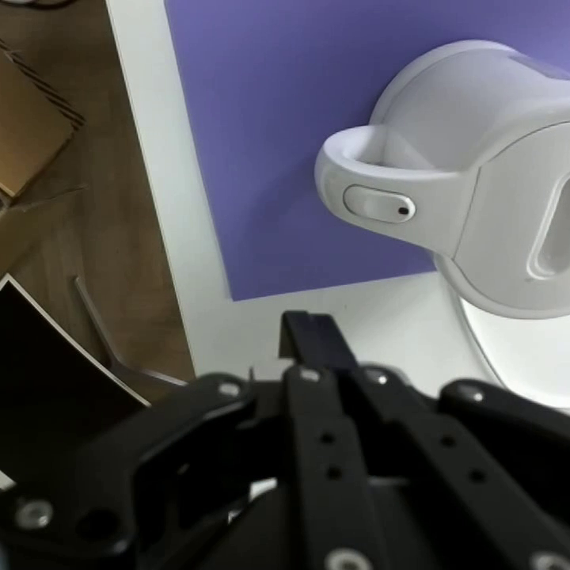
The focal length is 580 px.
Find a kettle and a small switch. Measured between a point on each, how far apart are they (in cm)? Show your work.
Kettle: pixel (507, 169), depth ≈ 28.7 cm
Small switch: pixel (377, 204), depth ≈ 30.9 cm
Difference across the image ≈ 5.9 cm
Depth difference = 30.9 − 28.7 = 2.2 cm
Straight-line distance = √(difference across the image² + depth difference²) = √(5.9² + 2.2²) = 6.3 cm
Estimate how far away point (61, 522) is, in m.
0.084
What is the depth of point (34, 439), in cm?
107.1
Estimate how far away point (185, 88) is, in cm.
45.3
